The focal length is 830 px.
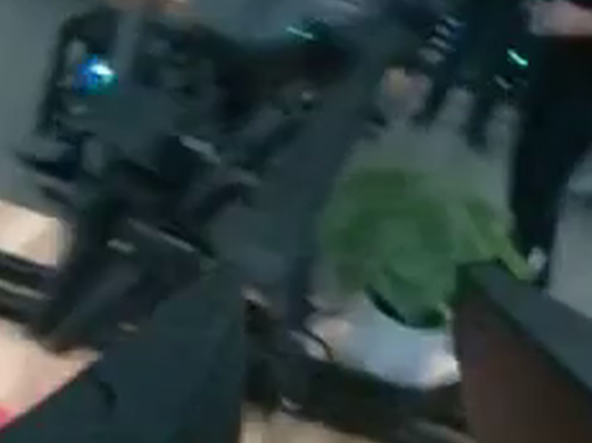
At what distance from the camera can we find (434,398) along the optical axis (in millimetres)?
803

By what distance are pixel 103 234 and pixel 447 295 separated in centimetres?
39.7

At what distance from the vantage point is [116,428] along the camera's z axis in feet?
0.212

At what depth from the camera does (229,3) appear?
16.65 inches

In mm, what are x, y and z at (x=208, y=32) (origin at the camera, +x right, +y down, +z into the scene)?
(-44, -96, 414)

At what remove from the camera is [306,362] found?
0.824 meters

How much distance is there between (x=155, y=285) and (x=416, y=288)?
0.361m

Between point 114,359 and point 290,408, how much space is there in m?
0.729

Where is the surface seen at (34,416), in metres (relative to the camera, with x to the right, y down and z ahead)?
(-0.021, 0.015, 0.067)

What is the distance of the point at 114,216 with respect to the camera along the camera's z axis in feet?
1.474

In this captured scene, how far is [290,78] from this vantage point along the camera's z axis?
1.515ft

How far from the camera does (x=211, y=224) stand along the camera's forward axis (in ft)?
1.462

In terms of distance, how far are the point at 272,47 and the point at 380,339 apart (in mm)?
481

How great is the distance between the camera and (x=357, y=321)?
0.864 m

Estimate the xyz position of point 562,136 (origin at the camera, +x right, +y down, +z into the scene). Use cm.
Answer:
(77.6, -24.9, 241.5)

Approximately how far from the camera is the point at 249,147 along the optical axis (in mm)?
464

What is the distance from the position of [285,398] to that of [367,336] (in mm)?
117
